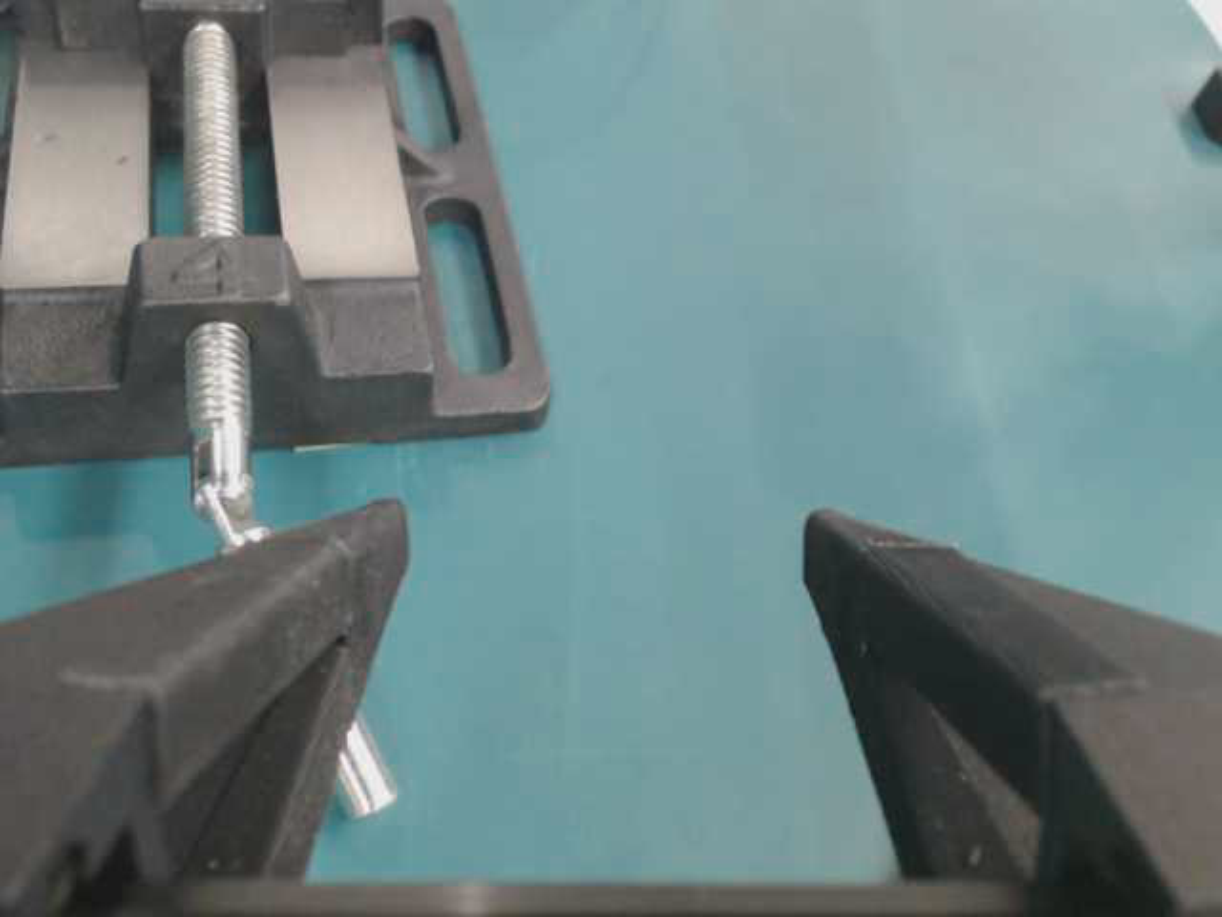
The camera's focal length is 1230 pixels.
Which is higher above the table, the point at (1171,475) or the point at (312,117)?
The point at (312,117)
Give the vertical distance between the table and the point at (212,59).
45 mm
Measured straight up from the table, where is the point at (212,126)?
45 mm
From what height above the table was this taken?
254 mm
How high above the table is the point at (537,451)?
0 mm
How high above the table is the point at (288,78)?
29 mm
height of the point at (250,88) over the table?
24 mm
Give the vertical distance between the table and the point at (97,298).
29 mm
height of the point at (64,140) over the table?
30 mm
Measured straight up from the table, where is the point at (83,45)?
32 mm
